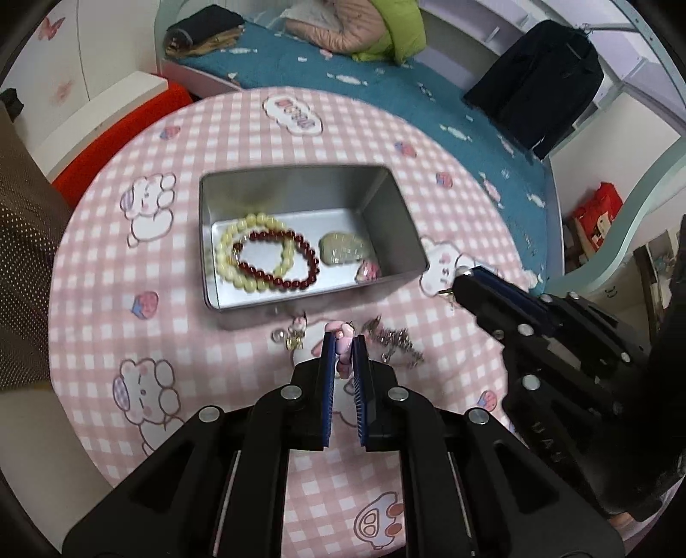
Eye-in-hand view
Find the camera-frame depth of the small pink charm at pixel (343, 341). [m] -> The depth is 0.123 m.
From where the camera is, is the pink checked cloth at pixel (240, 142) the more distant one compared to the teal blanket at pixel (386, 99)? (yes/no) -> no
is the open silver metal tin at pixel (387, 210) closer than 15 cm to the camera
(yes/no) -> no
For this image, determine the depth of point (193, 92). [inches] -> It's 30.4 in away.
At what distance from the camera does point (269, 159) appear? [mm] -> It's 247 mm away.
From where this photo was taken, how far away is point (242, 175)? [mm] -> Looks like 161 mm.
